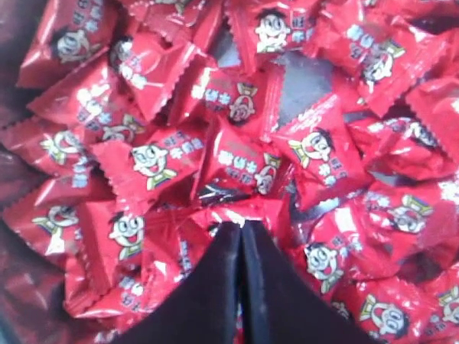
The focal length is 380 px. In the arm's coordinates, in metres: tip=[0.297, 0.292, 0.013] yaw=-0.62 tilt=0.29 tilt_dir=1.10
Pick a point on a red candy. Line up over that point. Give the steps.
Red candy: pixel (75, 29)
Where the gripper would land: (242, 240)
Offset right in the image ~ -0.055 m
Offset up in the image ~ 0.068 m
Image right, in the arm's axes = (cos(yaw), sin(yaw)) = (cos(-0.62), sin(-0.62)) = (0.814, -0.581)
Image up, in the arm's axes = (-sin(yaw), cos(yaw)) = (0.581, 0.814)
Move = offset right * image right + offset up * image up = -0.055 * (0.814, -0.581) + 0.068 * (0.581, 0.814) = (-0.005, 0.087) m
Target = tip + move = (0.297, 0.292) + (-0.005, 0.087) = (0.292, 0.379) m
Length of the move = sqrt((-0.005)**2 + 0.087**2) = 0.087 m
Lined up before moving (within 0.02 m)? 0.087 >= 0.02, so no
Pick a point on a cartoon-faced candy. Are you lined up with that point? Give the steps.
Cartoon-faced candy: pixel (272, 30)
Where the gripper would land: (242, 240)
Offset right in the image ~ 0.008 m
Offset up in the image ~ 0.071 m
Image right, in the arm's axes = (cos(yaw), sin(yaw)) = (cos(-0.62), sin(-0.62)) = (0.814, -0.581)
Image up, in the arm's axes = (-sin(yaw), cos(yaw)) = (0.581, 0.814)
Move = offset right * image right + offset up * image up = 0.008 * (0.814, -0.581) + 0.071 * (0.581, 0.814) = (0.048, 0.053) m
Target = tip + move = (0.297, 0.292) + (0.048, 0.053) = (0.345, 0.345) m
Length of the move = sqrt(0.048**2 + 0.053**2) = 0.072 m
Lined up (within 0.02 m)? 0.072 >= 0.02, so no
